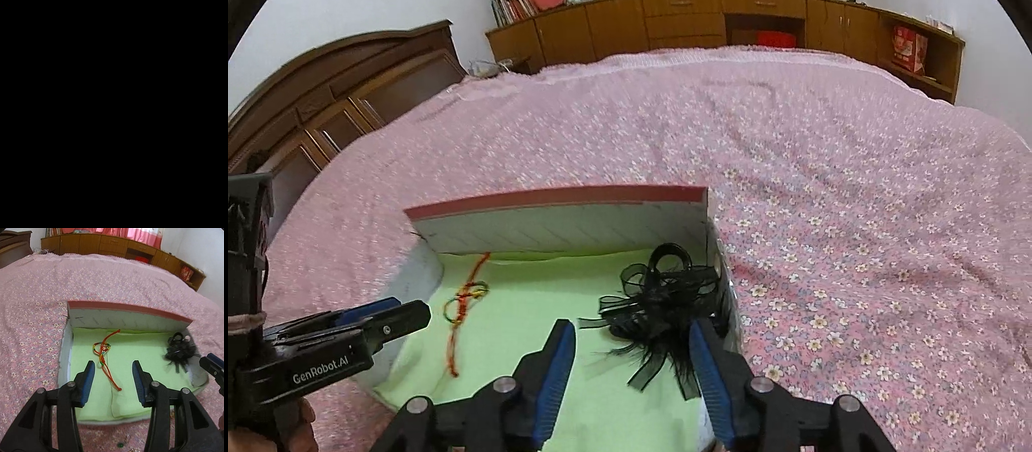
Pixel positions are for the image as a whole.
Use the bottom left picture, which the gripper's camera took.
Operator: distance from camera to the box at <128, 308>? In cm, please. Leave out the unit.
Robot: 16.2
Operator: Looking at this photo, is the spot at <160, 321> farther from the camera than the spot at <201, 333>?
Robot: Nope
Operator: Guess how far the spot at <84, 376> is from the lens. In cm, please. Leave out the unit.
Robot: 8.8
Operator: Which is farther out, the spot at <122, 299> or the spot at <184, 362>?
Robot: spot at <122, 299>
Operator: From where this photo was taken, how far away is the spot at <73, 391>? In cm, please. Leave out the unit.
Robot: 6.9
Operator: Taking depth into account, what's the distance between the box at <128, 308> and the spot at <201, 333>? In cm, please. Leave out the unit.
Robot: 23.0
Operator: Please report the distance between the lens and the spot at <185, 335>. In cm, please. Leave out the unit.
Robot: 21.2
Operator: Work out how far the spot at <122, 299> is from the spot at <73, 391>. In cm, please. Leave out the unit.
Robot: 25.0
